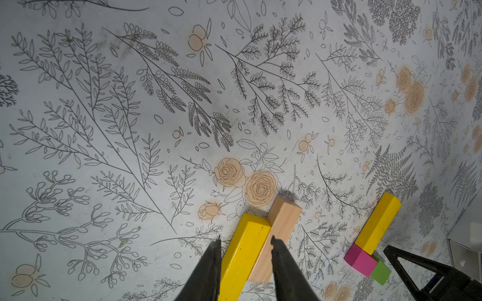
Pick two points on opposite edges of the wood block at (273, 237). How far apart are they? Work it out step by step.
Physical span ≈ 9.3 cm
Edge pixels: (252, 282), (290, 201)
Span in the image = √((290 − 252)² + (282 − 201)²) = 89 px
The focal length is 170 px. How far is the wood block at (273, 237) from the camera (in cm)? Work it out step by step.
Depth = focal length × physical span ÷ span in the image = 170 × 9.3 ÷ 89 = 17.8 cm
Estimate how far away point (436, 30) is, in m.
0.233
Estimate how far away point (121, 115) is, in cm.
12.2
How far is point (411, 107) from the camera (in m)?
0.248
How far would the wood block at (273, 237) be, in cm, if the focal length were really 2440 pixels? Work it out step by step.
Depth = focal length × physical span ÷ span in the image = 2440 × 9.3 ÷ 89 = 255.0 cm
